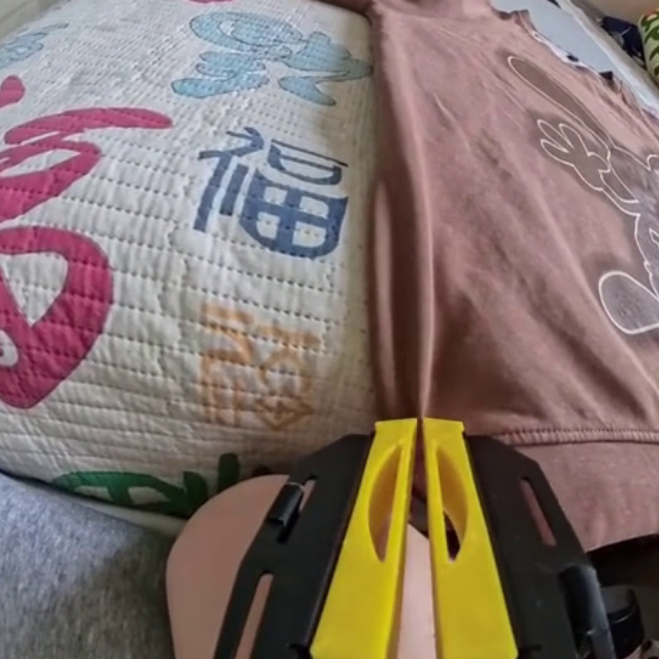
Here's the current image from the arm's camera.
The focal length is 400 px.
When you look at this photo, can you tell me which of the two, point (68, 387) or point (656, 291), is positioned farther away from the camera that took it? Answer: The more distant is point (656, 291).
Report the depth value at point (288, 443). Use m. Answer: 0.249 m from the camera.
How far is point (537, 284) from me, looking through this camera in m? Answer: Close to 0.243 m.
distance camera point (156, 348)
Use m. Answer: Roughly 0.201 m.
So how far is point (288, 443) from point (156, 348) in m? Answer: Roughly 0.101 m.
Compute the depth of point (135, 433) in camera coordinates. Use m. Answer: Estimated at 0.223 m.
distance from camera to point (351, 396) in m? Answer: 0.225 m from the camera.
